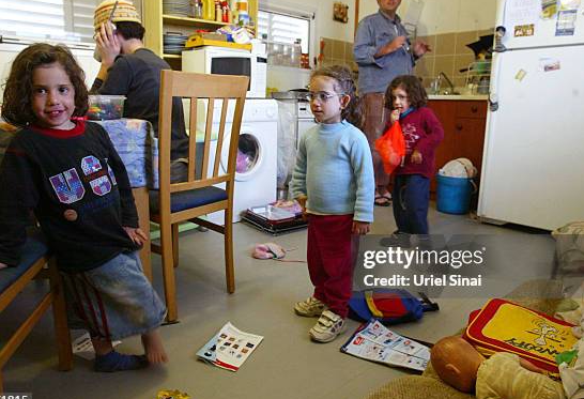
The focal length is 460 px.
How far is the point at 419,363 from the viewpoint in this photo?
144 centimetres

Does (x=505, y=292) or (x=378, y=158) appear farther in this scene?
(x=378, y=158)

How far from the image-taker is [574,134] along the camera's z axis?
259 centimetres

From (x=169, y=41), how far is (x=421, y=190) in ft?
6.87

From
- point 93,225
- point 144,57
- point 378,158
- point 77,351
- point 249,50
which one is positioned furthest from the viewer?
point 378,158

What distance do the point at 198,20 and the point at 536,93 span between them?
229cm

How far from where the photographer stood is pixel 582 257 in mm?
1656

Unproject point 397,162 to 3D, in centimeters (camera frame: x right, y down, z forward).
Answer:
(51, -18, 224)

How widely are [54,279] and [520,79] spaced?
269cm

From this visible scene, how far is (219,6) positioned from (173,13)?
0.39m

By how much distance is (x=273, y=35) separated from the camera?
13.7 ft

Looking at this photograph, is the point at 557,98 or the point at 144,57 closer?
the point at 144,57

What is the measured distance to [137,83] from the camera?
6.00ft

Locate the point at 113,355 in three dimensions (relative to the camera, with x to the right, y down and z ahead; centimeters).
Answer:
(-54, 47, 139)

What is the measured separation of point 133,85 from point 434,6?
3.23 metres

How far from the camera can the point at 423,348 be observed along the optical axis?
152cm

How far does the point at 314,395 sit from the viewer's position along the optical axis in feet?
4.31

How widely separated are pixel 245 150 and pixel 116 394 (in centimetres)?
206

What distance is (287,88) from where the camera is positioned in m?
4.22

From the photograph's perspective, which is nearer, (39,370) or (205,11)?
(39,370)

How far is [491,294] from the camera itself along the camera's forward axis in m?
2.00

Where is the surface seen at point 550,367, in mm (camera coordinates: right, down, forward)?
(584, 379, 1046)

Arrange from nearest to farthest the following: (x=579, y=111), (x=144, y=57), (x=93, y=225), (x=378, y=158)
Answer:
(x=93, y=225) → (x=144, y=57) → (x=579, y=111) → (x=378, y=158)
